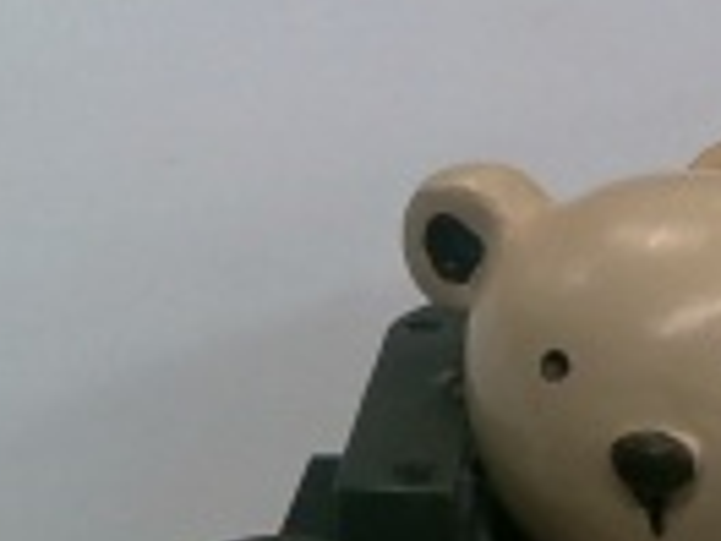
Estimate the true distance between pixel (352,90) and pixel (139,259). Give it in cm. Return JSON. -> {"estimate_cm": 5.4}
depth from camera for pixel (139,259)
Give it in cm. Return JSON. -> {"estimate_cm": 19.3}
Let me check the distance from pixel (150,51) to pixel (30,2). Give it in cm. Return JSON. -> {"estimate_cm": 2.4}
